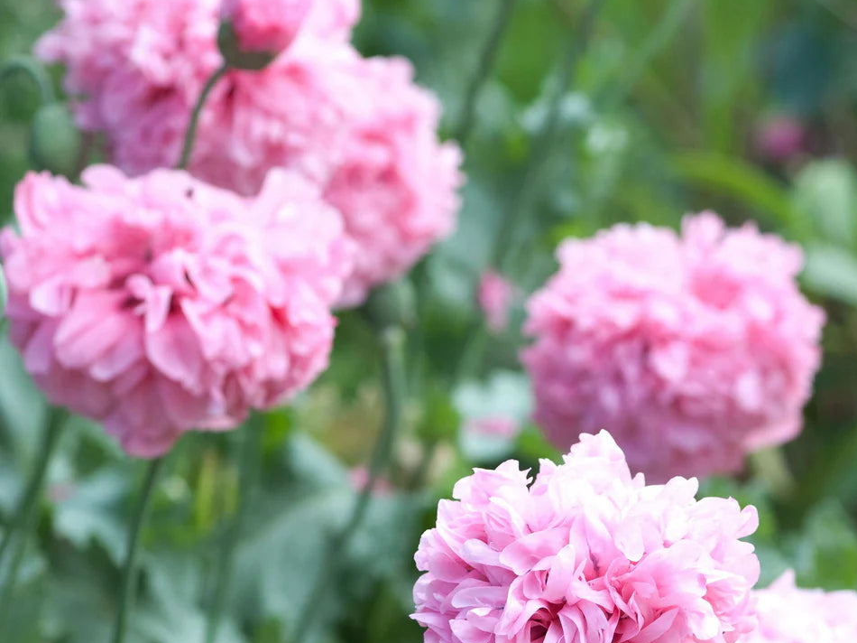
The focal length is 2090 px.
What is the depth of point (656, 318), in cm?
75.3
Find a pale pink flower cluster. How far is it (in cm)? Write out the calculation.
Location: (585, 592)
Opposite edges: (419, 581), (750, 608)
Size in pixels = sqrt((750 - 419)**2 + (608 - 581)**2) = 332 px
True size ~ 8.2 cm
Distance from the camera = focal length * true size / size in pixels = 2090 * 8.2 / 332 = 51.6 cm
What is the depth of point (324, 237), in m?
0.663
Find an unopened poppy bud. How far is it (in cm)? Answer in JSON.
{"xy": [263, 10], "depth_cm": 66.7}
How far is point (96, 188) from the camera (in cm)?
65.2
